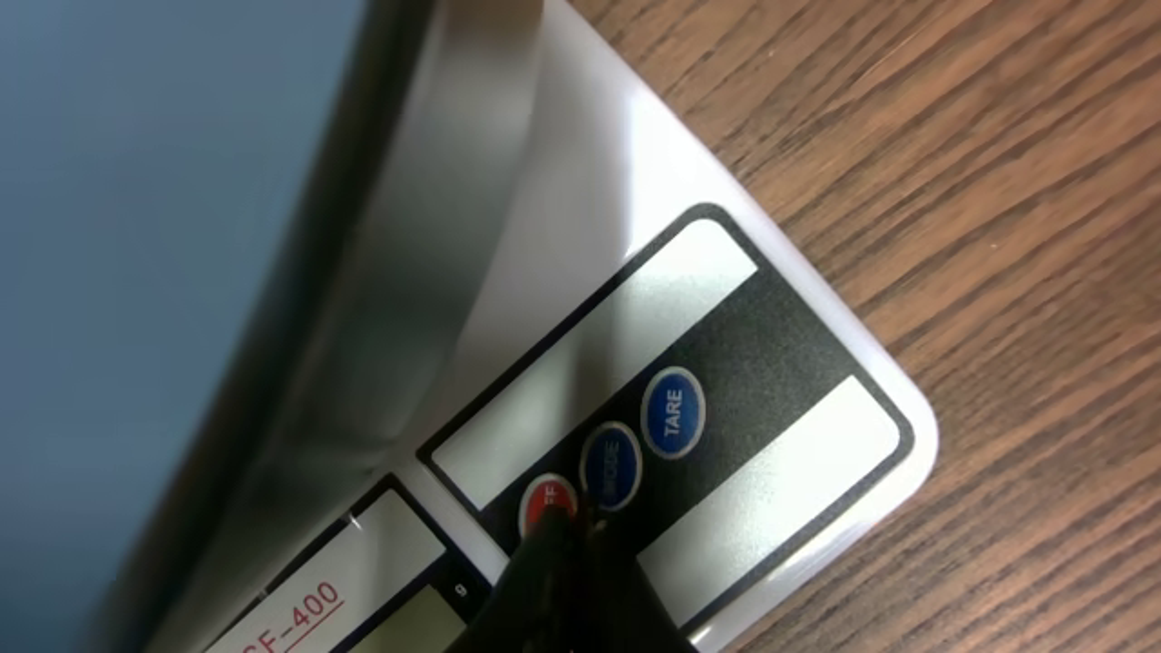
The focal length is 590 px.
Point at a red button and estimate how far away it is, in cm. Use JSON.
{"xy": [550, 490], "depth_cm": 10.3}
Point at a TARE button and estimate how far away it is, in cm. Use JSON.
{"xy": [675, 398], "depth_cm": 10.1}
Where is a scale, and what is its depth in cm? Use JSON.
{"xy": [666, 350], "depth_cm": 10.1}
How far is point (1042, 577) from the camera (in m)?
0.108
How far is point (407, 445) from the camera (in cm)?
10.5
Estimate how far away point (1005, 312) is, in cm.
11.2
